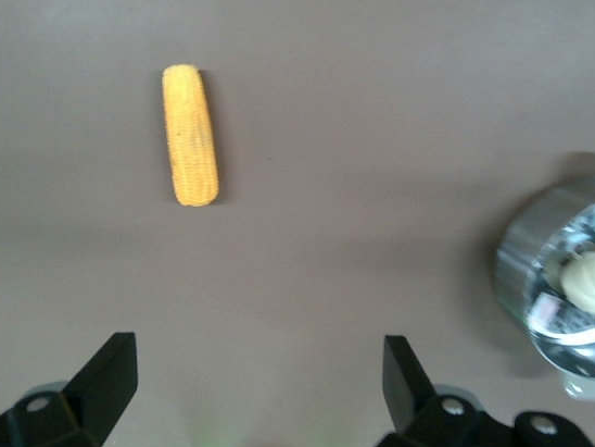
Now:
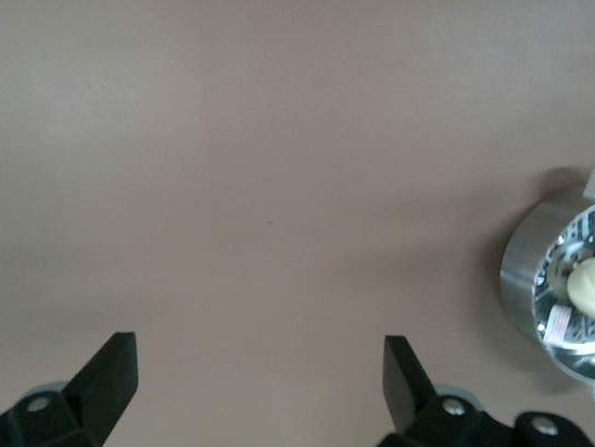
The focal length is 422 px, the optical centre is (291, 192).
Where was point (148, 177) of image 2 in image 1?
[144, 89]
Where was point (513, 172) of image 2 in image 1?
[535, 148]
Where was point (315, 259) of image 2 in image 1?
[310, 206]
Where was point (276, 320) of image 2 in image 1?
[259, 262]
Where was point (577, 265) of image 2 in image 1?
[577, 257]
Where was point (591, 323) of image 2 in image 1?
[575, 315]
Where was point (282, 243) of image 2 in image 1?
[279, 183]
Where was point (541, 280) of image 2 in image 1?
[538, 265]
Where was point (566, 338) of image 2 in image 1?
[547, 326]
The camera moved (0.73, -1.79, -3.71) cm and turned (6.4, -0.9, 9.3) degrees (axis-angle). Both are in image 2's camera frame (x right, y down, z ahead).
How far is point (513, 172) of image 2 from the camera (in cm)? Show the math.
Match in image 1: (535, 148)
Lens distortion: small
Corrected for the turn = (535, 148) rotated by (-6.4, 0.9, -9.3) degrees = (535, 156)
Parallax in x = 535 − 513 = 22 px
Pixels from centre = 535 − 291 = 244 px
Depth = (focal length × move right − pixels from centre × move ahead) ÷ parallax = (422 × 0.73 − 244 × (-3.71)) ÷ 22 = (308.06 − (-905.24)) ÷ 22 = 1213.3 ÷ 22 = 55.1 cm
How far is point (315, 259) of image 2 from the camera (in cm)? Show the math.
Match in image 1: (310, 206)
Lens distortion: small
Corrected for the turn = (310, 206) rotated by (-6.4, 0.9, -9.3) degrees = (323, 250)
Parallax in y = 250 − 259 = -9 px, too small to triangulate
Depth by eye ≈ 55.5 cm
